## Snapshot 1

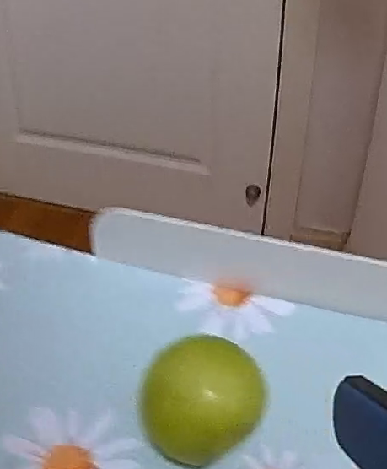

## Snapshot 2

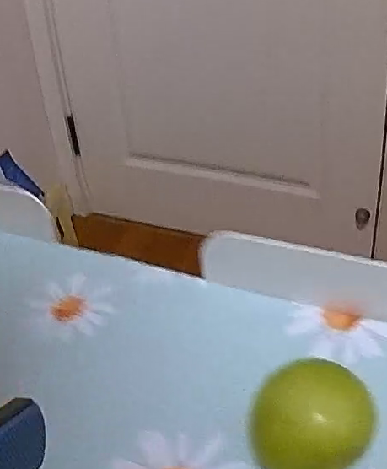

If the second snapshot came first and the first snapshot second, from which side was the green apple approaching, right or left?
right
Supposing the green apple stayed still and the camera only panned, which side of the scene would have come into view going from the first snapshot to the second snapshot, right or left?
left
